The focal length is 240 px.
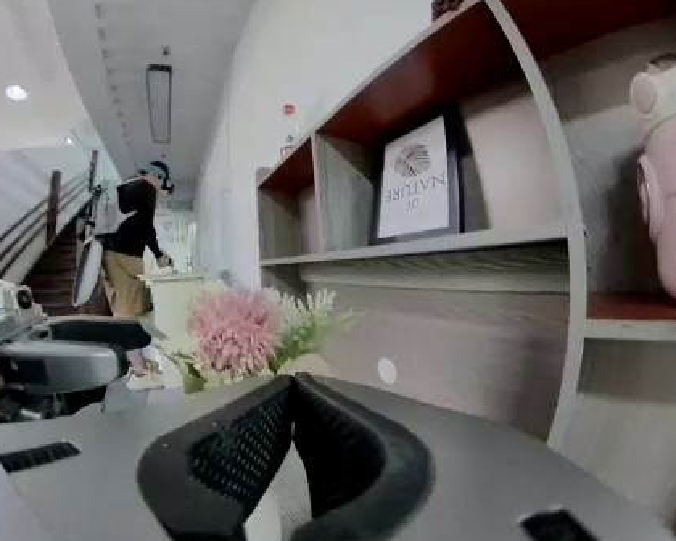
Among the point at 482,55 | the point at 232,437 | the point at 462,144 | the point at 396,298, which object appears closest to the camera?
the point at 232,437

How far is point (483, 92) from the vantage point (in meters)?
0.281

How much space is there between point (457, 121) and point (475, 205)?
131mm

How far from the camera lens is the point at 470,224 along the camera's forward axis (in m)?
0.329

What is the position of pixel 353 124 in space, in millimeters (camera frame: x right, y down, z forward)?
(33, -240, 367)

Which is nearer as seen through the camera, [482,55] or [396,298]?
[482,55]

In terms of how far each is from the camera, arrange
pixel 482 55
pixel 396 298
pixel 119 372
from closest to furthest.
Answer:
pixel 119 372 < pixel 482 55 < pixel 396 298

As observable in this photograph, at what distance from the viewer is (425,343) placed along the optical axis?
399 millimetres

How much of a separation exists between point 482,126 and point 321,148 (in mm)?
255

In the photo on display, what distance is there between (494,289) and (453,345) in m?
0.108

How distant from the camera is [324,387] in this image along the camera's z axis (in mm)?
100

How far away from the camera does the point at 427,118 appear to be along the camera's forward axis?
1.143 ft

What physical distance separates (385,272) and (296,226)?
34.5cm

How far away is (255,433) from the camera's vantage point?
77mm

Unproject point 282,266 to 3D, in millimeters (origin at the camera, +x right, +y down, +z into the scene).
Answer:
(-155, -10, 672)

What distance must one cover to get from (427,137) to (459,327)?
289 mm

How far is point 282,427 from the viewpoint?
0.309 feet

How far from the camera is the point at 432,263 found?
37.2 cm

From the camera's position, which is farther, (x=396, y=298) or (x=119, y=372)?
(x=396, y=298)

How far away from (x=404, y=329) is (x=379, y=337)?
6.7 centimetres

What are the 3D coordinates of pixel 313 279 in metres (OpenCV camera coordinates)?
(-0.067, 0.025, 0.661)

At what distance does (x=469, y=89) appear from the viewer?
0.285 m
